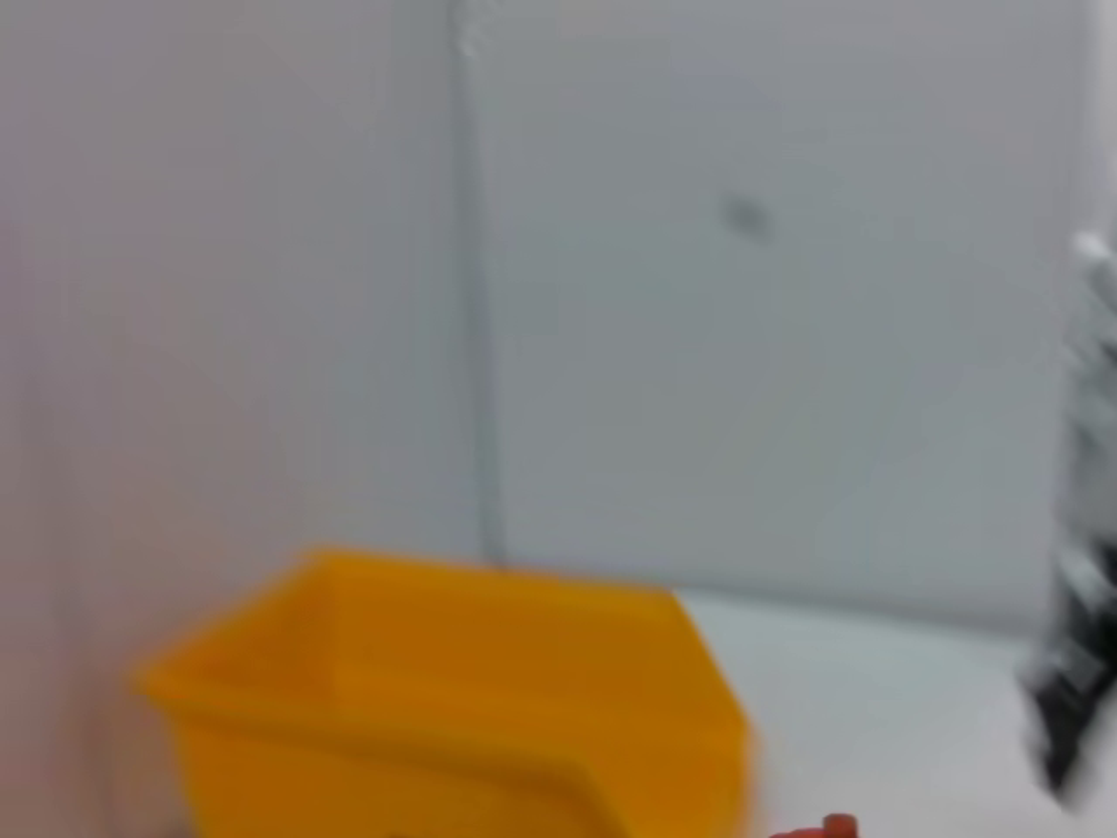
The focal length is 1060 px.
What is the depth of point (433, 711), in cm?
50.9
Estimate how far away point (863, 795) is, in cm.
52.0
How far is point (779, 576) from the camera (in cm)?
75.4
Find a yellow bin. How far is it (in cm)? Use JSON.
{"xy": [454, 706], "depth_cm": 50.5}
